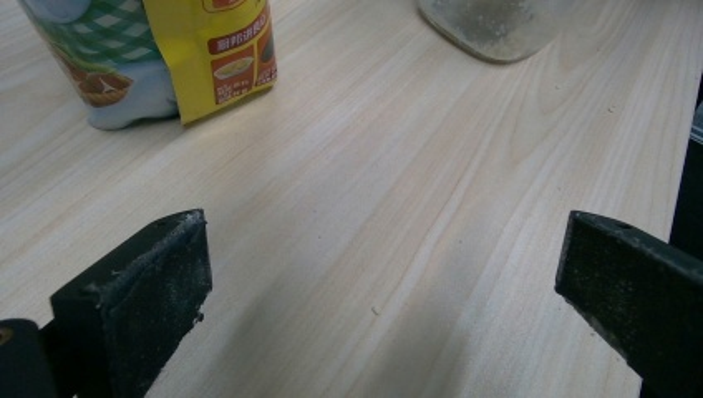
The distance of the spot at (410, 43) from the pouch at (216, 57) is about 11 cm.
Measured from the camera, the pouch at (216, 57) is 12 cm away.
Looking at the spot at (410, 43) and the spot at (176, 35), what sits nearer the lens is the spot at (176, 35).
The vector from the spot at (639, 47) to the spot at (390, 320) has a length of 23 cm.
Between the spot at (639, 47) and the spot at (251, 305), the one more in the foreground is the spot at (251, 305).
